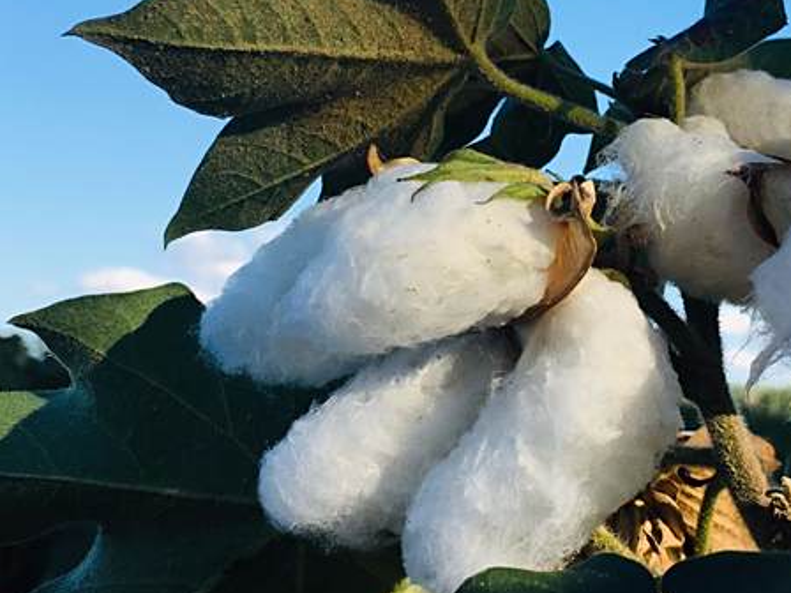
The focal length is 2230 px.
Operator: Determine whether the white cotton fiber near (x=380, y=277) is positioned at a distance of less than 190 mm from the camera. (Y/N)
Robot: N
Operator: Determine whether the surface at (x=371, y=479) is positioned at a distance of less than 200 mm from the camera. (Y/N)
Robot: N
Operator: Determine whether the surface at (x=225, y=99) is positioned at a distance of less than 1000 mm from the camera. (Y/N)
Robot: Y
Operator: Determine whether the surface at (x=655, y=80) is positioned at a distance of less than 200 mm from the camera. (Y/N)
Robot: N
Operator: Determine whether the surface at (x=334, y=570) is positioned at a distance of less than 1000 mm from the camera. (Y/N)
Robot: Y
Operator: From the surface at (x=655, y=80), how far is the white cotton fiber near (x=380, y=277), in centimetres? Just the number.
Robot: 8.5
